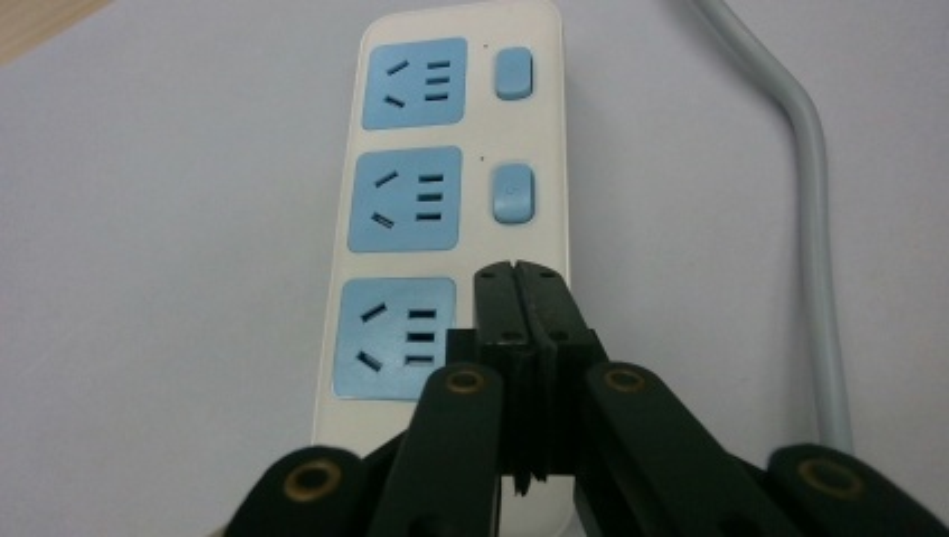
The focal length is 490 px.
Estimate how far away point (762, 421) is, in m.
0.14
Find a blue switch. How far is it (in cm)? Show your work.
Location: (511, 173)
Endpoints: (493, 193), (533, 193)
Span in pixels = 533 − 493 = 40 px
Physical span ≈ 1.2 cm
Depth = focal length × physical span ÷ span in pixels = 490 × 1.2 ÷ 40 = 14.7 cm
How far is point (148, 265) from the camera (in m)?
0.19
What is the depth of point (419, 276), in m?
0.14
